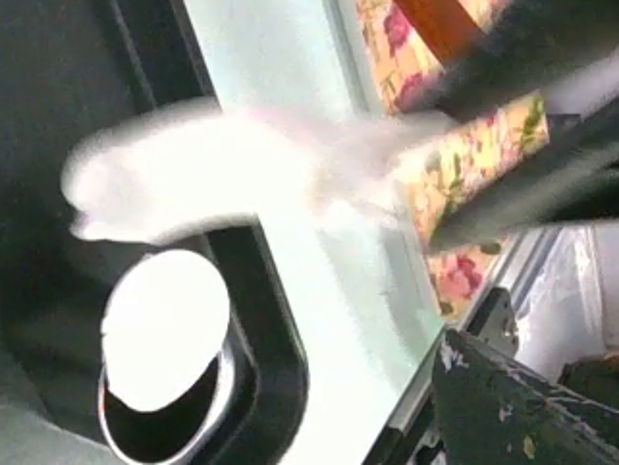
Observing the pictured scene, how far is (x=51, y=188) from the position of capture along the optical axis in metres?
0.32

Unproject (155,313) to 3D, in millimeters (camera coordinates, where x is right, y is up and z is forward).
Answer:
(-59, -31, 312)

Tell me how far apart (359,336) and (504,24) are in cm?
36.0

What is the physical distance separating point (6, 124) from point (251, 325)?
0.17m

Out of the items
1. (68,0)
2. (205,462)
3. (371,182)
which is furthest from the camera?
(205,462)

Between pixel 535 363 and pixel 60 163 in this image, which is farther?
pixel 535 363

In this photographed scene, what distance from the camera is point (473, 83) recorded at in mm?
191

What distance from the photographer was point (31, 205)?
0.31 metres

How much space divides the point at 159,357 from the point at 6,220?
0.08m

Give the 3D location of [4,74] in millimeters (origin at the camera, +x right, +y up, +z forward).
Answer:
(-112, 58, 293)

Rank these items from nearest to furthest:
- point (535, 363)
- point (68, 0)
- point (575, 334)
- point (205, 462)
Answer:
point (68, 0), point (205, 462), point (535, 363), point (575, 334)

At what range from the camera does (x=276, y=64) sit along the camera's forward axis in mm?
428

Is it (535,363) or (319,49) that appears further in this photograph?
(535,363)

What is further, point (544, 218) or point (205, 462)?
point (205, 462)

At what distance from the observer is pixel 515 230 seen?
0.20 metres

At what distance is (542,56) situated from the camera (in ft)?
0.62

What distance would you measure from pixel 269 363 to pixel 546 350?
433 millimetres

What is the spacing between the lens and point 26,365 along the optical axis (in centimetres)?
31.2

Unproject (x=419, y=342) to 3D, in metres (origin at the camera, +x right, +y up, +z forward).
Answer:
(0.074, -0.077, 0.595)

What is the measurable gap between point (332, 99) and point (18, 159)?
0.709 ft

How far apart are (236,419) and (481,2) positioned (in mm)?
353

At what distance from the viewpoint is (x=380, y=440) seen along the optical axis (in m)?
0.56

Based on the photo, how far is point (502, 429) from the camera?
118 millimetres
